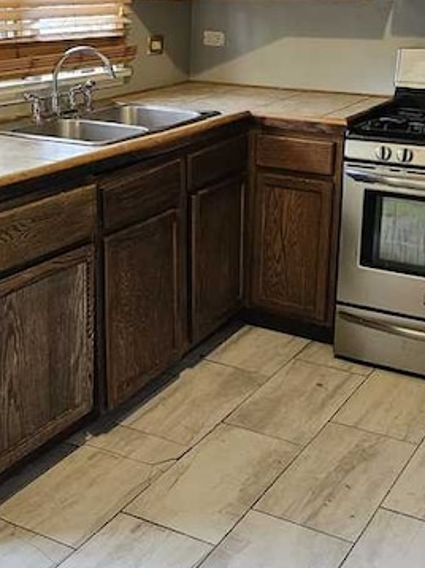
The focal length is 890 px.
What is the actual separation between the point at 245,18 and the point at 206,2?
0.21m

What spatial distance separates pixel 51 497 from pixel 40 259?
665 mm

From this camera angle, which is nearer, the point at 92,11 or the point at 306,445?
the point at 306,445

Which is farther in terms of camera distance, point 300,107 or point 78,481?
point 300,107

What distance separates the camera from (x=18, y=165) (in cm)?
239

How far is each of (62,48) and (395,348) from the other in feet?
5.55

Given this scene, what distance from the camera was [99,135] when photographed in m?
3.20

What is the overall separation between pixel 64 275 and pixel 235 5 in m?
2.02

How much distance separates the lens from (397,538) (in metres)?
2.43

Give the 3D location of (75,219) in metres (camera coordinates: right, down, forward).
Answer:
(-0.40, -0.19, 2.56)

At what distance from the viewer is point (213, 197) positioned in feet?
10.9

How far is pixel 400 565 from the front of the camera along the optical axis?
233 cm

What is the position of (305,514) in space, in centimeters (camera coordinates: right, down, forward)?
(25, 62, 252)

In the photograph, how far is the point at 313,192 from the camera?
3.43m

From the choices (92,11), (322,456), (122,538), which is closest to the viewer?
(122,538)

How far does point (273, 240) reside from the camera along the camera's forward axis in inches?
141

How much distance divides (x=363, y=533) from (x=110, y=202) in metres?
1.17

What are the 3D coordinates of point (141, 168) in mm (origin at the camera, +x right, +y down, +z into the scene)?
(-229, -374, 2850)

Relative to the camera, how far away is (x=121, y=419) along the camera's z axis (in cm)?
298

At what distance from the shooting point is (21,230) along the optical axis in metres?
2.36

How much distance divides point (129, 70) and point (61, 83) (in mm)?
503

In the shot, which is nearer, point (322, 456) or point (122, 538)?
point (122, 538)

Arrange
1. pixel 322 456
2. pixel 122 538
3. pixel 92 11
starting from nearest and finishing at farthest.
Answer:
pixel 122 538 → pixel 322 456 → pixel 92 11
